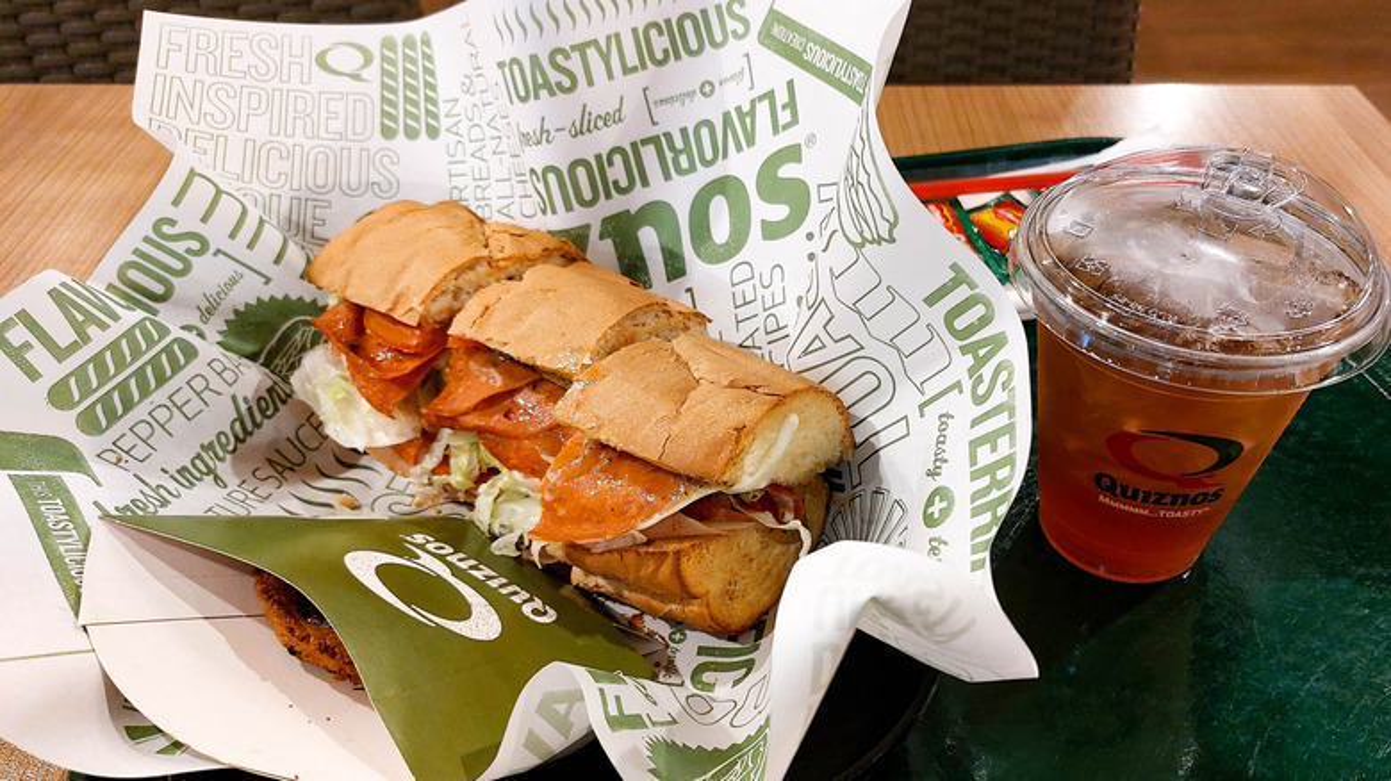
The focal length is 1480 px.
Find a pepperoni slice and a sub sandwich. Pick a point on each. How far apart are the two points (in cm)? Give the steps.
Pepperoni slice: at (605, 494), depth: about 50.7 cm
Sub sandwich: at (614, 443), depth: about 50.5 cm
Gap in the image plane: about 1.8 cm
Depth gap = 50.7 - 50.5 = 0.2 cm
Total distance = sqrt(gap in the image plane^2 + depth gap^2) = sqrt(1.8^2 + 0.2^2) = 1.8 cm
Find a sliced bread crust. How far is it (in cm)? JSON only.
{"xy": [710, 412], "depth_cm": 49.3}
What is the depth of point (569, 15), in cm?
57.2
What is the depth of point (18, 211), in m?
0.712
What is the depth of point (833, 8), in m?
0.500
